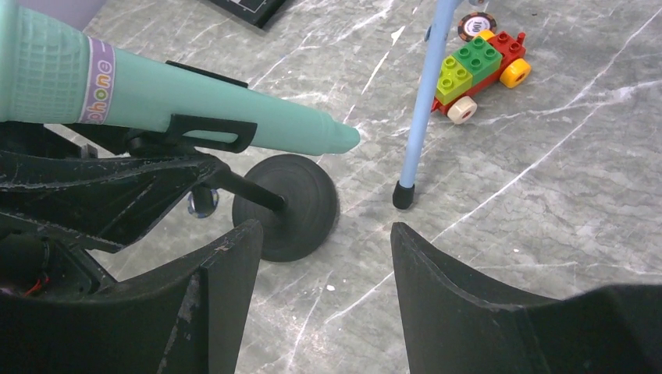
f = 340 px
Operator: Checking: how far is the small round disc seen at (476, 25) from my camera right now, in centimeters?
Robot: About 37.1cm.
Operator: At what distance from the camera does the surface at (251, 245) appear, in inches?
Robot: About 5.2in.
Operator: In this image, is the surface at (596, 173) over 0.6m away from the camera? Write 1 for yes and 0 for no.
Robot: 0
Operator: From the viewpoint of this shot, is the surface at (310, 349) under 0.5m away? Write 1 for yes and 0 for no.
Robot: 1
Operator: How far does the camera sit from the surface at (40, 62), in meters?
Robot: About 0.130m.
